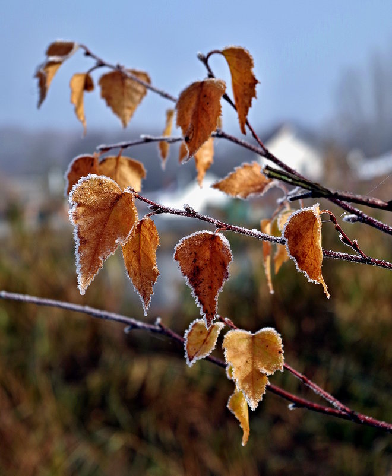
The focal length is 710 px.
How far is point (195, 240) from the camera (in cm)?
28.5
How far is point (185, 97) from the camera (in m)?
0.289
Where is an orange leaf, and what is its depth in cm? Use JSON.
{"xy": [99, 223], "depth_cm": 28.3}
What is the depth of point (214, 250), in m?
0.285
